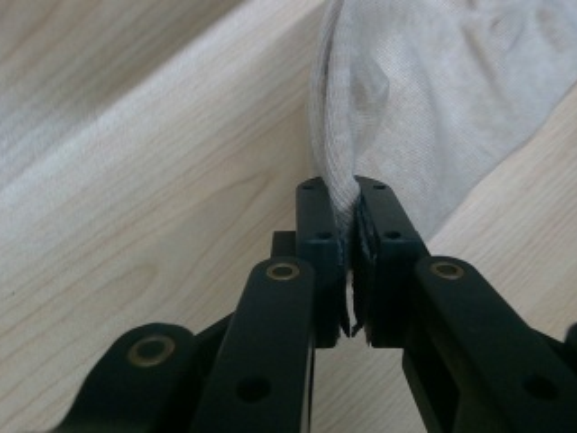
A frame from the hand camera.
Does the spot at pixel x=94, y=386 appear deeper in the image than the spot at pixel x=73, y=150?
no
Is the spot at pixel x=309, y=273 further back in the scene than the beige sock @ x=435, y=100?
no
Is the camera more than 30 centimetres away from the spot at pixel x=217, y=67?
no
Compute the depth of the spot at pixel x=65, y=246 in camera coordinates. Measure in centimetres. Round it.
13 centimetres
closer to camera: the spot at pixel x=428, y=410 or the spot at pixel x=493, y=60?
the spot at pixel x=428, y=410
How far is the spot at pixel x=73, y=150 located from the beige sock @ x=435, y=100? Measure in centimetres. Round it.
12 centimetres
